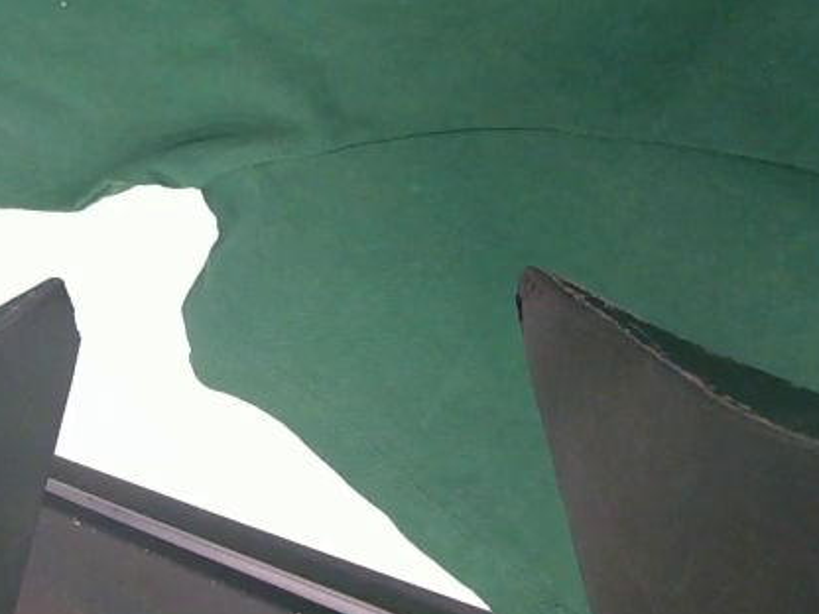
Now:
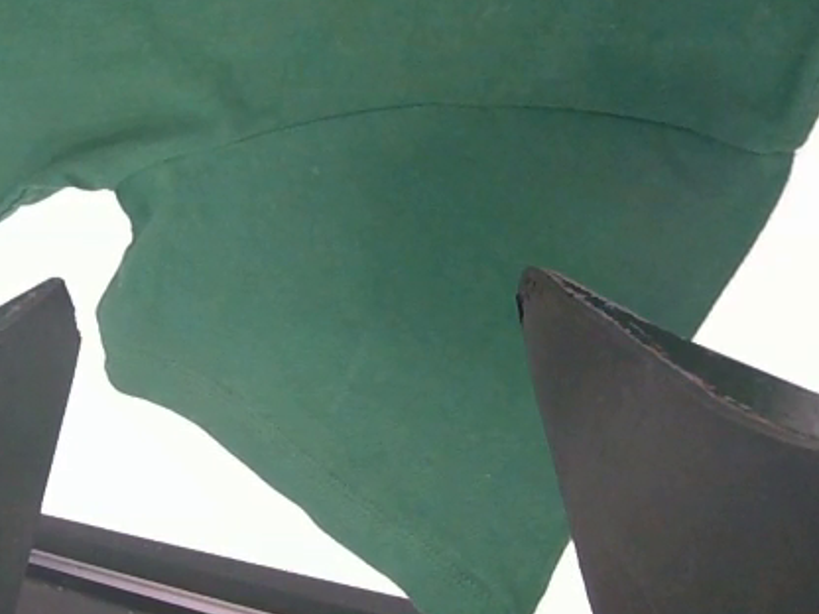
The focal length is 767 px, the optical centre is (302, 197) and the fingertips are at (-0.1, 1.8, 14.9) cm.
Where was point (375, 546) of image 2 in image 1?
[462, 562]
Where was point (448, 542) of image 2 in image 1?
[538, 568]
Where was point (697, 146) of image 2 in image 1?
out of view
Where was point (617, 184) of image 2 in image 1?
[761, 236]
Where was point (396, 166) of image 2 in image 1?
[504, 192]
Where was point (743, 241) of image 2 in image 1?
out of view
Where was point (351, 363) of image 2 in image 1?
[445, 383]
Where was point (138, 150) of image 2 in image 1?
[226, 152]
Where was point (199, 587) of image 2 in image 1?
[282, 563]
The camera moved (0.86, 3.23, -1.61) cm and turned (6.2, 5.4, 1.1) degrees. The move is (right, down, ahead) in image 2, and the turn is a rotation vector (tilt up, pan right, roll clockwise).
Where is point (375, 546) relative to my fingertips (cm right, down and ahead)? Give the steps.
Same point in image 1: (462, 562)
Lens distortion: small
With the camera's turn undone = (462, 562) rotated by (-6.2, -5.4, -1.1) degrees = (403, 660)
Shift in y = 660 - 546 = 114 px
Pixels from centre = 660 - 197 = 463 px
Depth = (focal length · move down - pixels from centre · move ahead) / shift = (767 · 3.23 - 463 · (-1.61)) / 114 = (2477.41 - (-745.43)) / 114 = 3222.84 / 114 = 28.3 cm
Right of the camera = (x - centre x) · depth / focal length = (375 - 302) · 28.3 / 767 = 2.7 cm
Down from the camera = (y - centre y) · depth / focal length = (546 - 197) · 28.3 / 767 = 12.9 cm
Offset = (right, down, depth) - fingertips = (2.7, 12.9, 28.3) - (-0.1, 1.8, 14.9) = (2.8, 11.1, 13.4) cm
Would closing now pinch that exact spot? no
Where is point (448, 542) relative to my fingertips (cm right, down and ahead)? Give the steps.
Same point in image 1: (538, 568)
Lens distortion: small
With the camera's turn undone = (538, 568) rotated by (-6.2, -5.4, -1.1) degrees = (481, 661)
Shift in y = 661 - 542 = 119 px
Pixels from centre = 661 - 197 = 464 px
Depth = (focal length · move down - pixels from centre · move ahead) / shift = (767 · 3.23 - 464 · (-1.61)) / 119 = (2477.41 - (-747.04)) / 119 = 3224.45 / 119 = 27.1 cm
Right of the camera = (x - centre x) · depth / focal length = (448 - 302) · 27.1 / 767 = 5.2 cm
Down from the camera = (y - centre y) · depth / focal length = (542 - 197) · 27.1 / 767 = 12.2 cm
Offset = (right, down, depth) - fingertips = (5.2, 12.2, 27.1) - (-0.1, 1.8, 14.9) = (5.3, 10.4, 12.2) cm
Would closing now pinch that exact spot? no
